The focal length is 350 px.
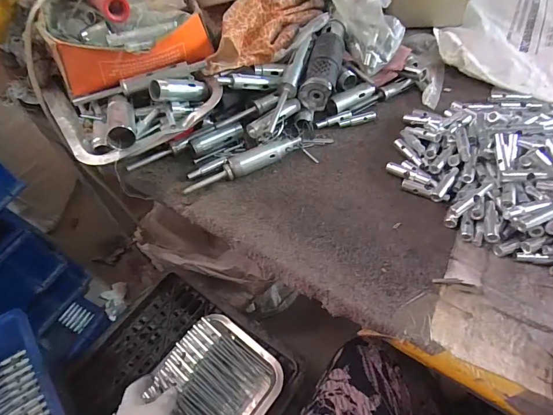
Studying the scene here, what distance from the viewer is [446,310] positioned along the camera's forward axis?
311 mm

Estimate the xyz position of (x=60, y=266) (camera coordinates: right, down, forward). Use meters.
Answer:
(-0.424, 0.115, 0.696)

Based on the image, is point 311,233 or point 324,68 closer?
point 311,233

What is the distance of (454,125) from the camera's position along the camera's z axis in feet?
1.398

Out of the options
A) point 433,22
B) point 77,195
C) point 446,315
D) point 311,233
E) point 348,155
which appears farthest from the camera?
point 77,195

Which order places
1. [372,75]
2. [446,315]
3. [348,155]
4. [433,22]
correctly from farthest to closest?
[433,22] → [372,75] → [348,155] → [446,315]

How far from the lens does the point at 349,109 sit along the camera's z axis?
0.480 meters

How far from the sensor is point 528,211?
1.073 feet

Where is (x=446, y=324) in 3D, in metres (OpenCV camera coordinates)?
(0.145, 0.100, 0.304)

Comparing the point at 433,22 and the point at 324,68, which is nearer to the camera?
the point at 324,68

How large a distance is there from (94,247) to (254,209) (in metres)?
0.902

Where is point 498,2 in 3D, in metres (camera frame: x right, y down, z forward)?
(0.389, -0.359, 0.622)

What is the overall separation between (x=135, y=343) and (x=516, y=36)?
2.715ft

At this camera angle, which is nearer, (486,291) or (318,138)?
(486,291)

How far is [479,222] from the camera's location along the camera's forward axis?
0.357 metres

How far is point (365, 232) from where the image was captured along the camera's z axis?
0.368 metres

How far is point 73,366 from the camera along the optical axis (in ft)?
2.002

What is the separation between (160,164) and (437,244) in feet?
1.078

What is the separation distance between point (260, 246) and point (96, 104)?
0.885ft

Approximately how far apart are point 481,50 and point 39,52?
620 mm

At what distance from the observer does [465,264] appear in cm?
33.8

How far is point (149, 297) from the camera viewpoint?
70.0 centimetres

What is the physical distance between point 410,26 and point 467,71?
0.465ft
